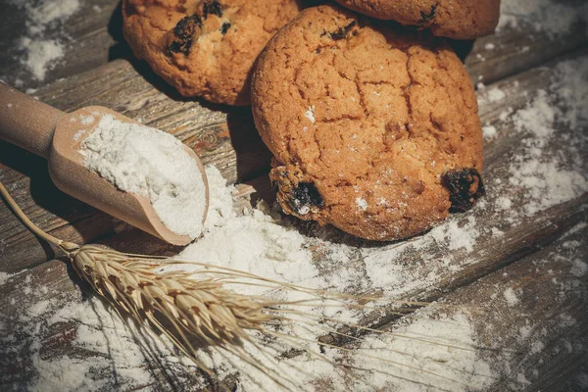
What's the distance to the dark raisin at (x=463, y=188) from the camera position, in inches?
5in

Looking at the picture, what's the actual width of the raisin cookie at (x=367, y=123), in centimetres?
7cm

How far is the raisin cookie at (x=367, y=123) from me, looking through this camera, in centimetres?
14cm

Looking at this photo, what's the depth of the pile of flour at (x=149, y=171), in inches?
5in

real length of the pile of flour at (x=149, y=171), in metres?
0.04m

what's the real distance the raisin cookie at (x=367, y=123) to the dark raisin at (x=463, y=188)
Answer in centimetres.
3cm

